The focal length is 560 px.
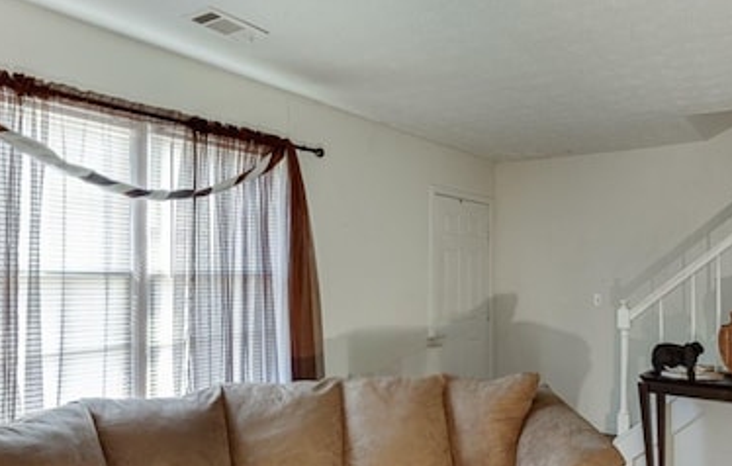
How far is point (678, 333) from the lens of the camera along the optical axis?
3936 mm

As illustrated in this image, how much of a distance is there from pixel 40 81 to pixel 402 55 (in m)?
1.47

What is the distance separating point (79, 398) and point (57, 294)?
0.44 m

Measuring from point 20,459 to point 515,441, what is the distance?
1.81 m

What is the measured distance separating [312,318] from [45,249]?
1.33m

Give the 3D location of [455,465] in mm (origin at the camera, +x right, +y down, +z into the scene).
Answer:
(404, 1047, 2451)

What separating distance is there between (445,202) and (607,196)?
135cm

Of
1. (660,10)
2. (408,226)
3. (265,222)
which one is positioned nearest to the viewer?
(660,10)

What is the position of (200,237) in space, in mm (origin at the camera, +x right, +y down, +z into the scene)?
(-784, 34, 2942)

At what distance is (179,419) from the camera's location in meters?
2.40

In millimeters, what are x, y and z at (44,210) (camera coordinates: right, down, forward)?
(-1232, -77, 2461)

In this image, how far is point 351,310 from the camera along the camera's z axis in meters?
3.71

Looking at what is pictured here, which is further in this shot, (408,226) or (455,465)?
(408,226)

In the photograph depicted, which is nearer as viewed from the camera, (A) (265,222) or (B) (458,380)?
(B) (458,380)

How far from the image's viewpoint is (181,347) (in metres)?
2.87

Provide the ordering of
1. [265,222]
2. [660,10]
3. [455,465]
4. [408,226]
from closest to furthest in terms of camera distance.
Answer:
[660,10]
[455,465]
[265,222]
[408,226]

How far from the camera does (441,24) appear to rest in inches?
92.3

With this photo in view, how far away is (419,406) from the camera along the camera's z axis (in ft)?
8.34

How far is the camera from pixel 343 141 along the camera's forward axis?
12.3 ft

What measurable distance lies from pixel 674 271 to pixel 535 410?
230 centimetres

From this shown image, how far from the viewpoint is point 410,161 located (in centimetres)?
424

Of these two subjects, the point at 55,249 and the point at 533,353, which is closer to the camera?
the point at 55,249

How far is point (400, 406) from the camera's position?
254 cm
